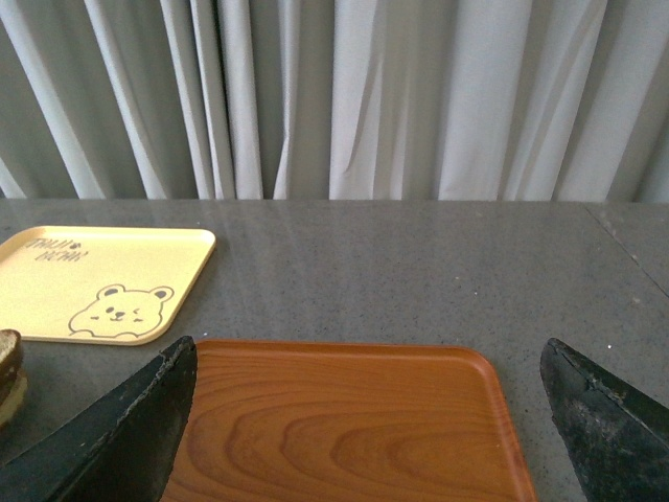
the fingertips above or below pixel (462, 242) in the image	below
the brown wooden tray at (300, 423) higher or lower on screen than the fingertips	lower
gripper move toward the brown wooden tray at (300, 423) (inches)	1.5 to the left, 8.9 down and 6.1 forward
